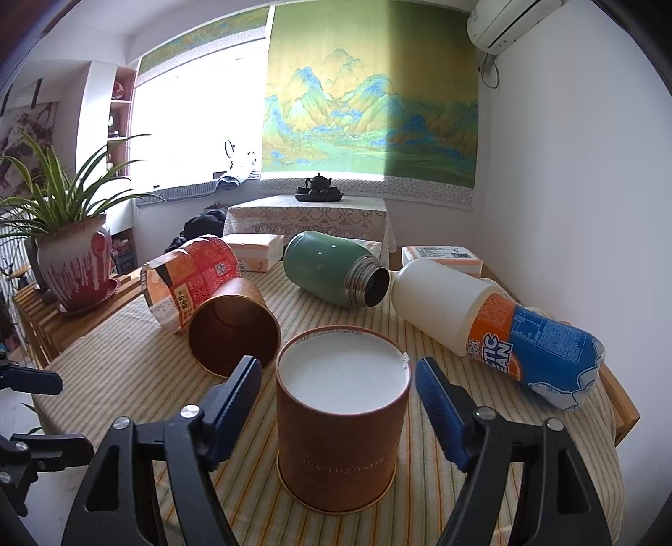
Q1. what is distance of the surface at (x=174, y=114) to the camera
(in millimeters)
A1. 1728

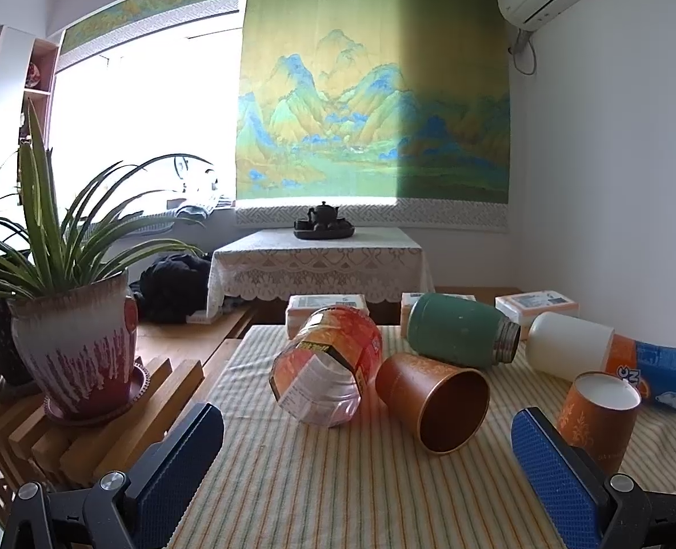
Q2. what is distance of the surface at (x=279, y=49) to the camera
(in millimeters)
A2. 1579

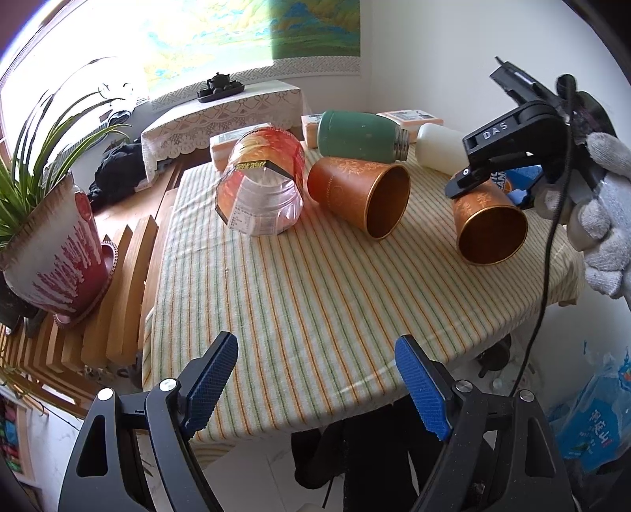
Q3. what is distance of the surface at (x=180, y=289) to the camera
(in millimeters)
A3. 194

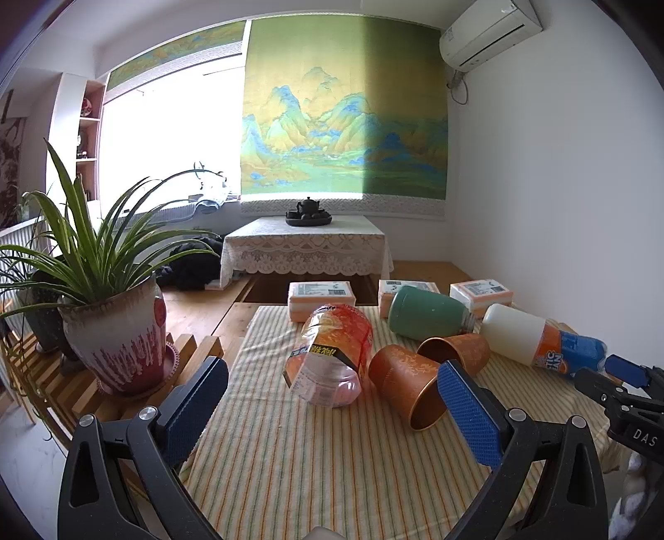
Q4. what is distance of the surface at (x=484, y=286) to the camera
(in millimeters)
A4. 446

